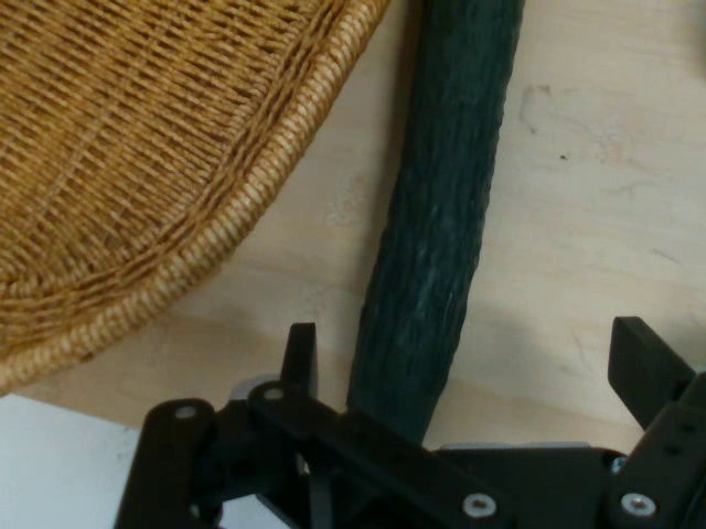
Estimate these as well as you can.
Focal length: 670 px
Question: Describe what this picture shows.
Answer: A black gripper is over the end of a long, dark green, cucumber-like object lying on a pale wooden surface beside a woven wicker basket.

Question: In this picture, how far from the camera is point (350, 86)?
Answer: In camera coordinates, point (350, 86) has a depth of 27.7 cm.

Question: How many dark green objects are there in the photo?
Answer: just one

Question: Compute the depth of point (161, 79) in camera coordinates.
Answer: Point (161, 79) has a depth from the camera of 27.5 cm.

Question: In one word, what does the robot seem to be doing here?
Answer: grasping

